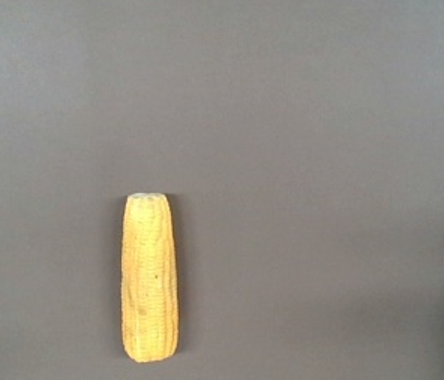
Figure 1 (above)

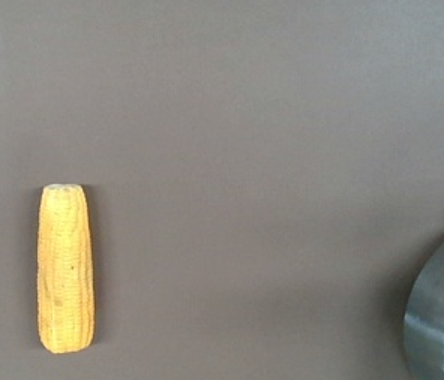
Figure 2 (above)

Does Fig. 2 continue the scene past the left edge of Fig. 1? no
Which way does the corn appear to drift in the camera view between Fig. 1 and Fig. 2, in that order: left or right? left
